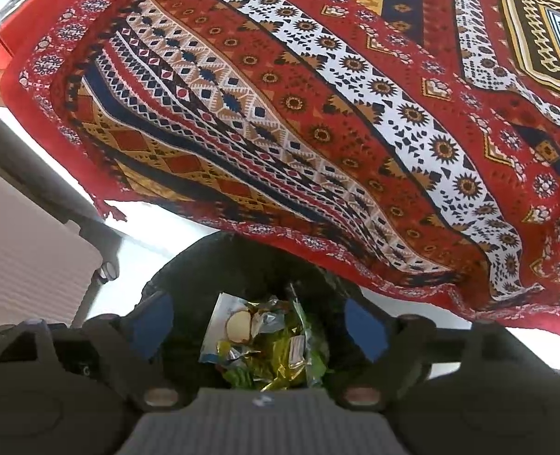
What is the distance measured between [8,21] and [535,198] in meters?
0.443

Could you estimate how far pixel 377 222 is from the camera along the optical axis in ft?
0.746

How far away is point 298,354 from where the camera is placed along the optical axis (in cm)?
51.7

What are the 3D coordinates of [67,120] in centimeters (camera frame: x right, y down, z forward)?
(-16.7, -8.3, 22.6)

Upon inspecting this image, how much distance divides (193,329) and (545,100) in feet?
1.675

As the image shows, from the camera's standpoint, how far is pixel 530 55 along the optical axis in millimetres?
180

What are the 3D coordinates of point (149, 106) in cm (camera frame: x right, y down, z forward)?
(-8.2, -7.6, 19.9)

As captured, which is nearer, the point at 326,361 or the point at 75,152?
the point at 75,152

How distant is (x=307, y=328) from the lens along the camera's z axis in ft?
1.718

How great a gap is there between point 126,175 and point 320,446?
29.2 centimetres

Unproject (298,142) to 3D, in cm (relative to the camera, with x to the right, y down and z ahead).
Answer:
(1.1, -4.6, 18.7)

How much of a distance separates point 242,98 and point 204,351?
0.437 metres

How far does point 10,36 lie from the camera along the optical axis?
0.217m

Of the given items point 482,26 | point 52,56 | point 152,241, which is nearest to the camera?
point 482,26

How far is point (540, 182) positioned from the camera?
14.6 cm

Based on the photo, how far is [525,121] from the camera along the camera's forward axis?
0.156 metres

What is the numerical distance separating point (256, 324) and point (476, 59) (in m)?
0.481

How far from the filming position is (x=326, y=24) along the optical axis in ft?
0.657

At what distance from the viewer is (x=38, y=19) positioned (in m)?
0.234

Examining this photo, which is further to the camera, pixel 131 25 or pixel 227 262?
pixel 227 262

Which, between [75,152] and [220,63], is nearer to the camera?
[220,63]

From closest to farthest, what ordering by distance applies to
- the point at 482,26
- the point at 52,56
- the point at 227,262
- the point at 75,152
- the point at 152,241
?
the point at 482,26 < the point at 52,56 < the point at 75,152 < the point at 227,262 < the point at 152,241

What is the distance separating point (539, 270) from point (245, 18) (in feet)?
0.852
